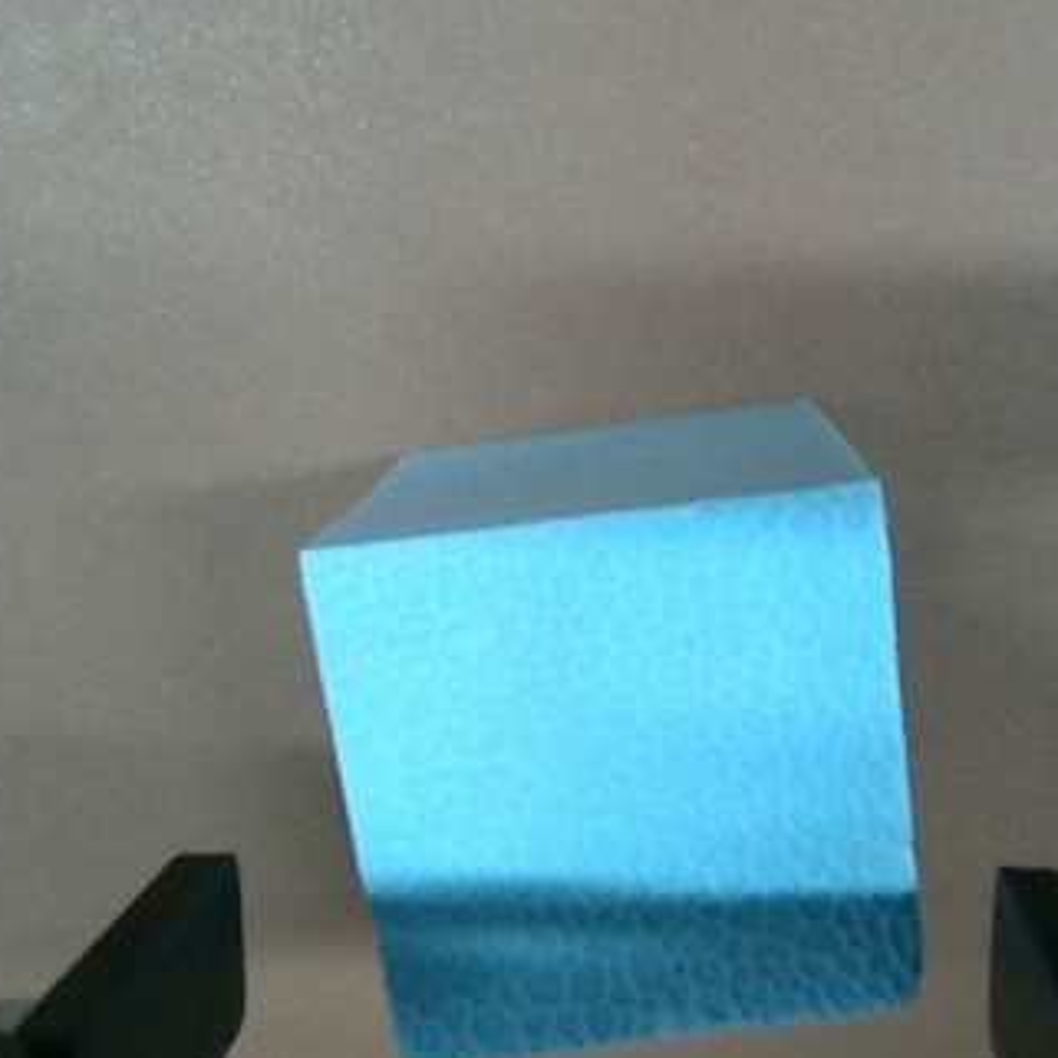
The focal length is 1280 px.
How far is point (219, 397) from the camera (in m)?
0.19
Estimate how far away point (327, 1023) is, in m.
0.20
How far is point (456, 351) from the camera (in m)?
0.19
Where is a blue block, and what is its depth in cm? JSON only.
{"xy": [604, 644], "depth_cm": 12.3}
